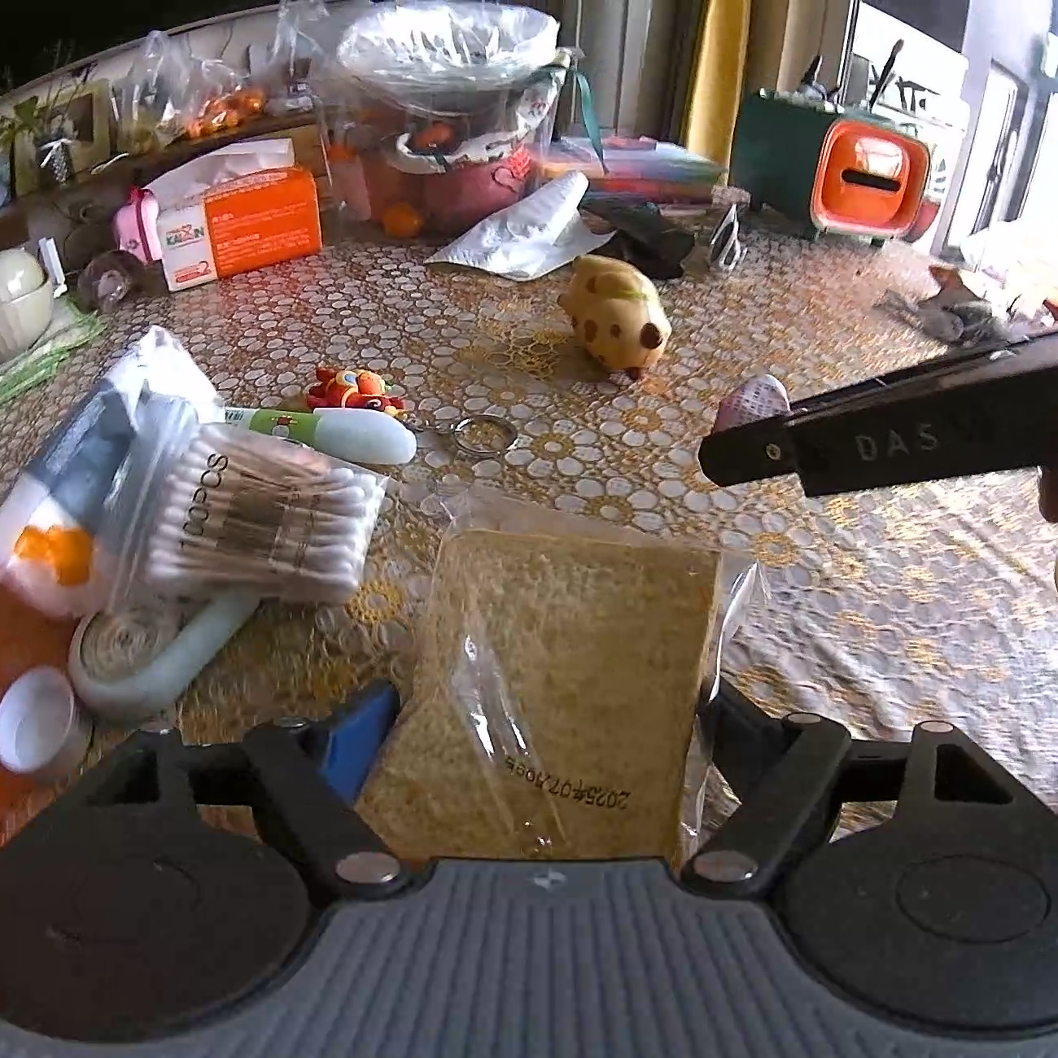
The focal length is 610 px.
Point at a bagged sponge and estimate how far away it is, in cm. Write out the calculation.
Pixel: (570, 675)
Opposite edges: (414, 667), (691, 736)
Size in the image = sqrt((691 - 414)**2 + (736 - 667)**2) = 285 px
Physical size ~ 6.6 cm
Distance from the camera = focal length * physical size / size in the image = 610 * 6.6 / 285 = 14.1 cm
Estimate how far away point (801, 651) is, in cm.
19.9
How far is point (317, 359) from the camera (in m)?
0.32
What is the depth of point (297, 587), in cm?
18.3
